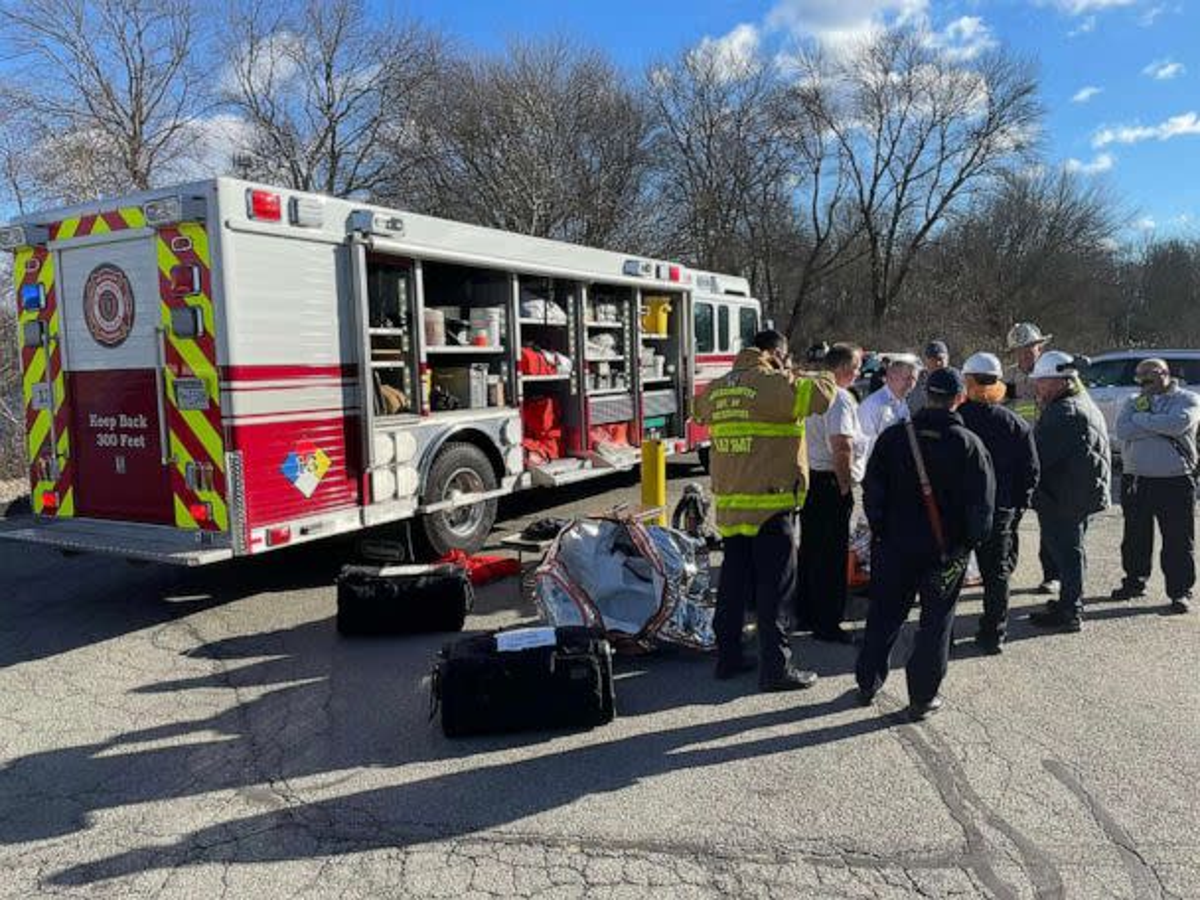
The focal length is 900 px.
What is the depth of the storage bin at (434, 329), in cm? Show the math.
Edge pixels: (433, 307), (436, 346)
Physical span ≈ 32.4 cm
Span in the image = √((436 − 433)² + (346 − 307)²) = 39 px
Depth = focal length × physical span / span in the image = 900 × 32.4 / 39 = 747.7 cm
